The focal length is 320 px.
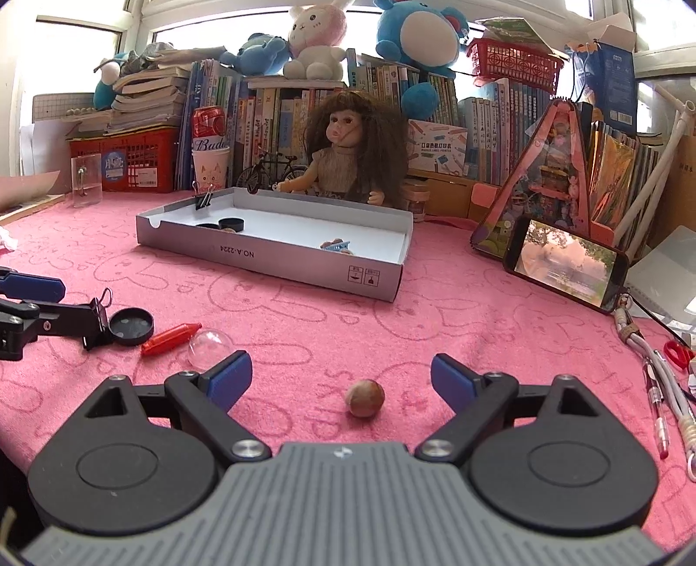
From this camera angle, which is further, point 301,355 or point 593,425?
point 301,355

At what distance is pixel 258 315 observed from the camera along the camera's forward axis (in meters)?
0.238

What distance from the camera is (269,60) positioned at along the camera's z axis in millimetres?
593

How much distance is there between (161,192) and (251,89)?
30.1 centimetres

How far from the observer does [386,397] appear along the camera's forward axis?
174mm

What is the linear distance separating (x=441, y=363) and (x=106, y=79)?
3.080ft

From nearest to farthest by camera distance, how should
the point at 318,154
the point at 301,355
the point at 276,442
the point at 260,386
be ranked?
the point at 276,442
the point at 260,386
the point at 301,355
the point at 318,154

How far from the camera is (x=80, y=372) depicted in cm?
14.3

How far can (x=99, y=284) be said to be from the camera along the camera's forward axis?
0.237 metres

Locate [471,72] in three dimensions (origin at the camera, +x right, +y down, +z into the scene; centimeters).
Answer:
(29.9, -48.2, 61.1)

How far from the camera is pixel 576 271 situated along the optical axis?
1.083 ft

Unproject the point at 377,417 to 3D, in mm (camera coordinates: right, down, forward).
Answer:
(17, 74, 159)

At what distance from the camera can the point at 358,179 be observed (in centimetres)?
52.0

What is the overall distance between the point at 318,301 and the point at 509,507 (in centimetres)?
23.5

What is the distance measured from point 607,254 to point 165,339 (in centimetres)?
46.1

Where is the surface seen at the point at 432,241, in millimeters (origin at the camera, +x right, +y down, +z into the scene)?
(131, -54, 472)

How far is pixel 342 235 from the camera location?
433 millimetres

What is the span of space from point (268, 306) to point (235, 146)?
1.715 ft

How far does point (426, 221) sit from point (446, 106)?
25.5 cm

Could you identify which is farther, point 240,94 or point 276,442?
point 240,94

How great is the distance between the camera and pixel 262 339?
0.211 meters

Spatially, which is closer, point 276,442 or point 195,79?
point 276,442

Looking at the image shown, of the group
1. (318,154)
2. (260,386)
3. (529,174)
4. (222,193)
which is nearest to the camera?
(260,386)
